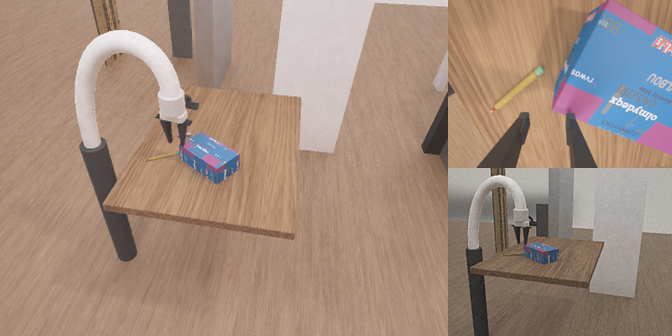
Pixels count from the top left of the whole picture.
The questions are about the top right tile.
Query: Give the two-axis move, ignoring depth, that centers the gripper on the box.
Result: right 0.064 metres and up 0.042 metres
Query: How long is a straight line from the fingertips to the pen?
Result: 0.077 metres
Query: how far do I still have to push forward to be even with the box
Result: 0.005 metres
